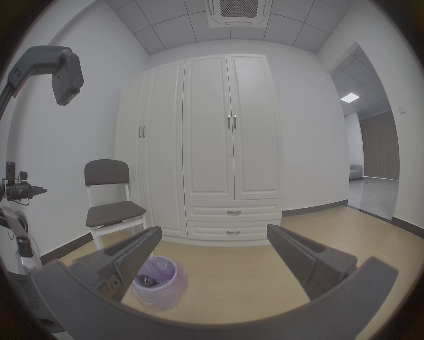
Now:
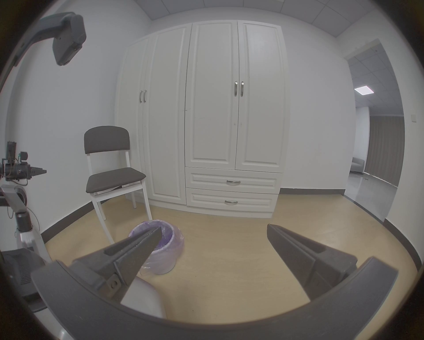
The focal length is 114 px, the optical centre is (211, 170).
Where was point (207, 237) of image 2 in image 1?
[212, 270]
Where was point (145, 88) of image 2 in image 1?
[144, 124]
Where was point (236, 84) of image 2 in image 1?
[228, 117]
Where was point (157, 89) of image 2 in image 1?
[155, 125]
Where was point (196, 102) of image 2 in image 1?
[192, 137]
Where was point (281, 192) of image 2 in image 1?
[283, 214]
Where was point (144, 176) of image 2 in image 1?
[144, 211]
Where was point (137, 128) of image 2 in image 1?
[136, 162]
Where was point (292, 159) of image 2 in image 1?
[290, 181]
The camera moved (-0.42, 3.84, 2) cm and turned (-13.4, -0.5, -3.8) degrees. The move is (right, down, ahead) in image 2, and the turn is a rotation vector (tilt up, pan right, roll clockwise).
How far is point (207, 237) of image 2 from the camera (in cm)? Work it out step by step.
Same point in image 1: (212, 270)
Lens distortion: too large to triangulate
Depth ≈ 75.9 cm
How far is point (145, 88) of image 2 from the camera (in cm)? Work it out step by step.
Same point in image 1: (144, 124)
Lens distortion: too large to triangulate
Depth ≈ 77.3 cm
